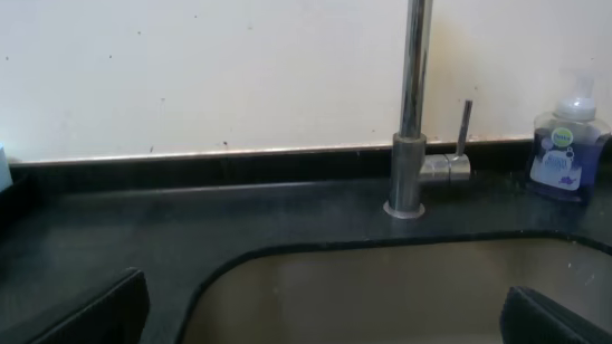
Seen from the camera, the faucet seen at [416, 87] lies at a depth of 36.6 centimetres.
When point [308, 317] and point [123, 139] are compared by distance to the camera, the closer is point [308, 317].
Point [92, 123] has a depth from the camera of 48.2 centimetres.
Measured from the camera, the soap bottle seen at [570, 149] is 41.3 centimetres away.
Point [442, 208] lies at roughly 43.1 centimetres from the camera.
